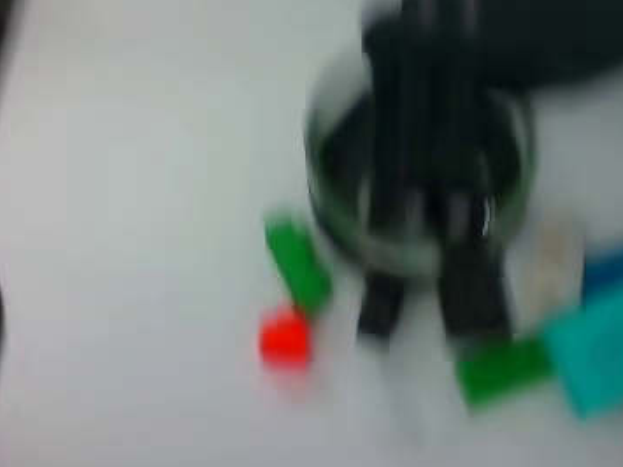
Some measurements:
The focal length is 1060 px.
the surface at (53,288) camera depth (inches): 14.7
the surface at (144,7) camera depth (inches): 16.3
the surface at (546,466) camera depth (inches): 13.5
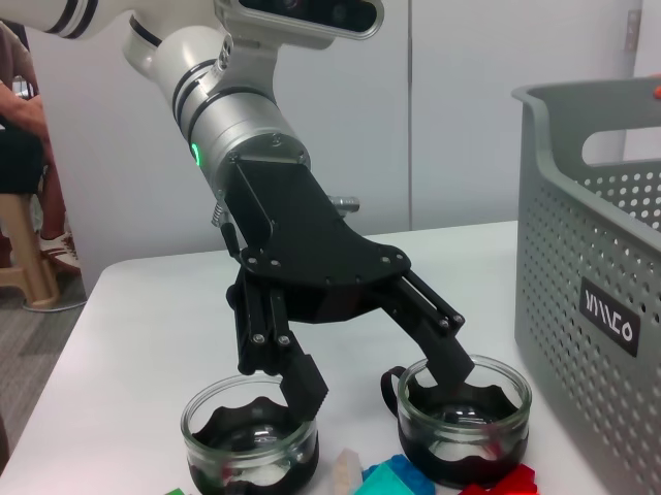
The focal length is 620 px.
the surface at (448,34) camera depth (inches): 27.0
the surface at (153,274) camera depth (inches): 25.9
the surface at (513,351) camera depth (inches): 18.9
